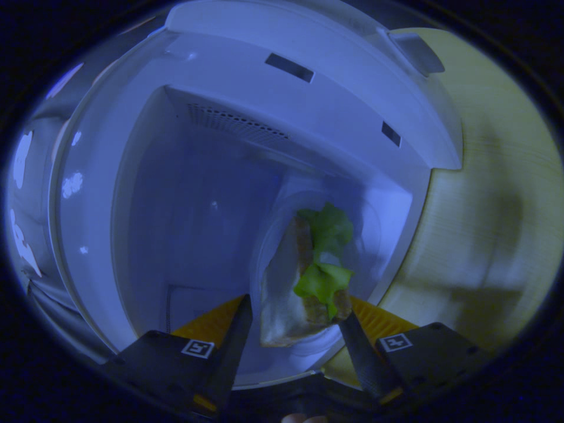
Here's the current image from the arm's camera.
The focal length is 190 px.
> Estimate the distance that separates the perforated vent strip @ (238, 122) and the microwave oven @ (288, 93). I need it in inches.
1.4
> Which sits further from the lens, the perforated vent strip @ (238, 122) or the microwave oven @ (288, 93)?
perforated vent strip
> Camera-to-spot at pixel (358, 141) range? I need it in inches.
3.6
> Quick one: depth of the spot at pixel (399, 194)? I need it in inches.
5.3
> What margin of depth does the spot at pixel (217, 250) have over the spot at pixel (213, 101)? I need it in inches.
9.2
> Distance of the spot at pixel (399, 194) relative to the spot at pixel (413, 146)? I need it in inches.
1.9
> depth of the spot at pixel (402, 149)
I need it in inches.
4.3
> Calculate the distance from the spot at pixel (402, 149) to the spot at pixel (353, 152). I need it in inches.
2.1
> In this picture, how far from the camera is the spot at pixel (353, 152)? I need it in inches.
3.6
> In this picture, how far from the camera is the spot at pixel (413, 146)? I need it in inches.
4.4
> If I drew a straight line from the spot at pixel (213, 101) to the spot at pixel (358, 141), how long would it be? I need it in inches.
3.0
